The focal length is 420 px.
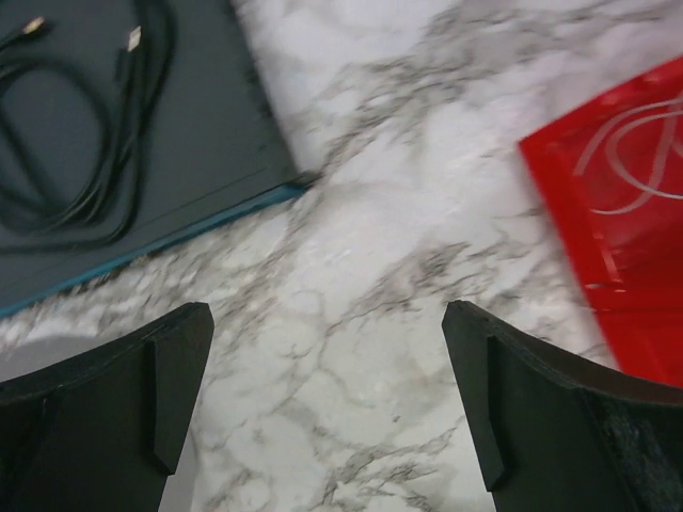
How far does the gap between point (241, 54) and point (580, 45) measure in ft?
0.771

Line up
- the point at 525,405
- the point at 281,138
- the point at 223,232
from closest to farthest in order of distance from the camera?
the point at 525,405 → the point at 281,138 → the point at 223,232

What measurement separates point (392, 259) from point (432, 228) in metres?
0.039

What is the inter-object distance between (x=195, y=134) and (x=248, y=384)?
0.715ft

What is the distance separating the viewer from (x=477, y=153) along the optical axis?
0.305 meters

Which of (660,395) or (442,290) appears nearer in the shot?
(660,395)

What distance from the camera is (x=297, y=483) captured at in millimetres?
377

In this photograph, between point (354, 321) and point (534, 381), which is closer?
point (534, 381)

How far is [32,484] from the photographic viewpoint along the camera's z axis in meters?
0.066

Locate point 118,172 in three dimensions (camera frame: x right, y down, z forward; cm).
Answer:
(-18.1, -6.9, 33.3)

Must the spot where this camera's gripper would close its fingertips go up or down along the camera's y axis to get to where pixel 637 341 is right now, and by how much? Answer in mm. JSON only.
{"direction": "down", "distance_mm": 30}

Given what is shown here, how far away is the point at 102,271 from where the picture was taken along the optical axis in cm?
35.7

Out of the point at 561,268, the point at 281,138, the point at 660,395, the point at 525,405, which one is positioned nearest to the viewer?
the point at 660,395

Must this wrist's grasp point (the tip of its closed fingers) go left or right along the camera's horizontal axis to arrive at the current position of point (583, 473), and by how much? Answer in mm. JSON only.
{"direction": "right", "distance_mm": 45}

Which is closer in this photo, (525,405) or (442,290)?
(525,405)

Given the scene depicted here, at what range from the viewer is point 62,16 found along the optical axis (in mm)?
330

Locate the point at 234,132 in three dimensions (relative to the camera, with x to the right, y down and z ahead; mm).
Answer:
(-80, -92, 306)

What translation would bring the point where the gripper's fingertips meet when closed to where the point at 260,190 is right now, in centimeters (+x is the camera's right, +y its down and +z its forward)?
(-5.5, -6.9, 15.6)

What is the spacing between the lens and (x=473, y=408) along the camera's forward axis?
123 millimetres

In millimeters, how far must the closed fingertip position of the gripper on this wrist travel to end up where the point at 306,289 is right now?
205

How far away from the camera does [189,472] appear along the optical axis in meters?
0.408

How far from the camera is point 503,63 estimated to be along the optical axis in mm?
293

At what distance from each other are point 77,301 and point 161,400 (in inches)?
14.95

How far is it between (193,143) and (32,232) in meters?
0.167

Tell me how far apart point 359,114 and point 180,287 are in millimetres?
221

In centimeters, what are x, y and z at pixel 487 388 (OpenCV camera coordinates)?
(3.8, 3.5, 11.1)

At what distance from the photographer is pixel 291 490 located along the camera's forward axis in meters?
0.380
